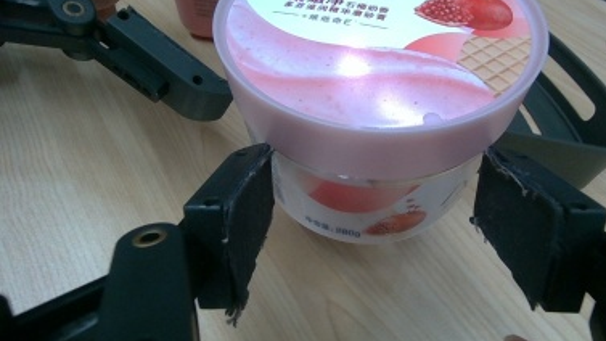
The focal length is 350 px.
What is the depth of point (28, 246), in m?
0.162
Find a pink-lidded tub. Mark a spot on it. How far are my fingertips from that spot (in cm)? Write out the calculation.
Where the fingertips would meet: pixel (367, 172), depth ≈ 11.2 cm
Pink-lidded tub: pixel (381, 52), depth ≈ 8.0 cm
Forward = object depth − fingertip depth = 8.0 − 11.2 = -3.2 cm
Right of the fingertips ≈ 0.1 cm
Down from the fingertips ≈ -3.0 cm
Distance = √(forward² + right² + down²) = √((-3.2)² + 0.1² + (-3.0)²) = 4.4 cm
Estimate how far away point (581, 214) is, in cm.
6.4
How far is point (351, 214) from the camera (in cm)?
9.4
